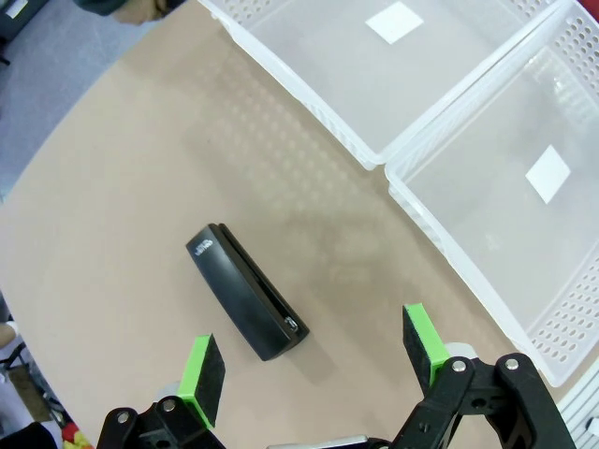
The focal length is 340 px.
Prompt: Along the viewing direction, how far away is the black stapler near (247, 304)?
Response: 23.7 cm

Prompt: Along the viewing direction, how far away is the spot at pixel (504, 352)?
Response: 25.8 cm

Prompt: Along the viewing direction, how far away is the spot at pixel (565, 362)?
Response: 18.8 cm

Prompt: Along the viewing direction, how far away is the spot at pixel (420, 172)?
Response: 27.3 cm

